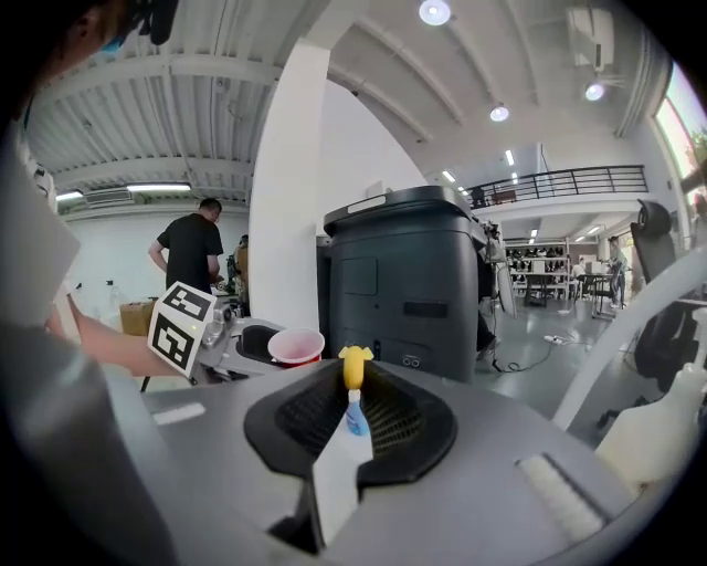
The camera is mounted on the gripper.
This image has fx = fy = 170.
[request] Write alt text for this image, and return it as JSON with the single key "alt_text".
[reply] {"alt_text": "Wide-angle gripper view of a workshop with a small yellow and blue item in front, a large dark plastic unit behind it, and a person in a black shirt to the left."}
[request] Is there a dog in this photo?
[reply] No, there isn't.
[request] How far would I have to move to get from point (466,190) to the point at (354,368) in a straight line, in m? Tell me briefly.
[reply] Best guess: 6.01 metres.
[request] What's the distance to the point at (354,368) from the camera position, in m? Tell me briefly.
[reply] 0.09 metres.
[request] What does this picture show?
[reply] A fisheye view from a gripper shows a small yellow and blue object held over a grey surface, with a large dark plastic unit, a white pillar and a person in black in a big indoor workspace behind it.
